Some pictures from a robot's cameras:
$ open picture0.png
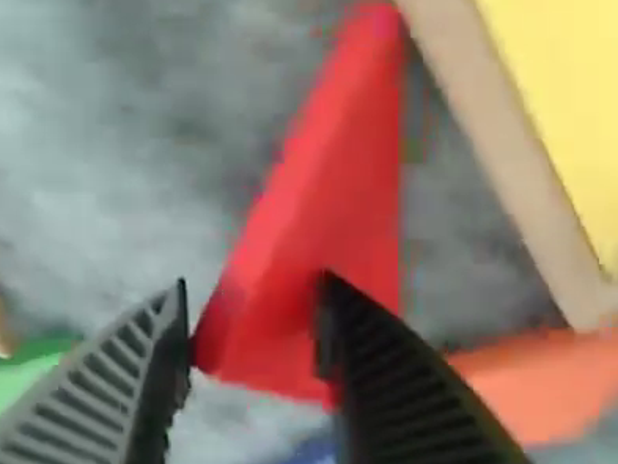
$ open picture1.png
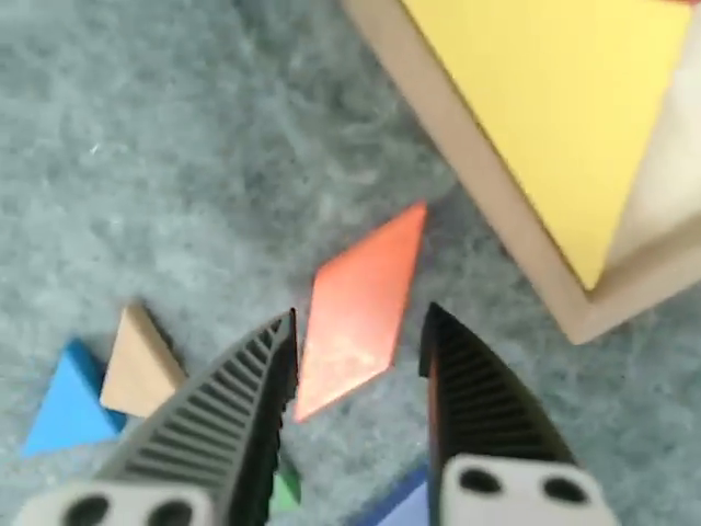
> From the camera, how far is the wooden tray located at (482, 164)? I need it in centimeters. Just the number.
12.7
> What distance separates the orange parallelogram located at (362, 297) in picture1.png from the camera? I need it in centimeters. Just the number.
13.5
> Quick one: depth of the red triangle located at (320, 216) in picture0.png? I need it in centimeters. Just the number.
12.0
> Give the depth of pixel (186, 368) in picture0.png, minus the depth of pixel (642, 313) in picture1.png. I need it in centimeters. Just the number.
-3.2
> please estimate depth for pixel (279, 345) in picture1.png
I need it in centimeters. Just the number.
11.1
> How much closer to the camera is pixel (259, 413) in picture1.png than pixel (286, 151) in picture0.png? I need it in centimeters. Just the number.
2.5
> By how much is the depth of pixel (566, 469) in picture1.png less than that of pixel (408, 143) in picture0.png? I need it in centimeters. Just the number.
5.7
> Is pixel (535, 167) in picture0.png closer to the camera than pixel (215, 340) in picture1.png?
Yes
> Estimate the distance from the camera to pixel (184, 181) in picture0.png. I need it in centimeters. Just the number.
13.2
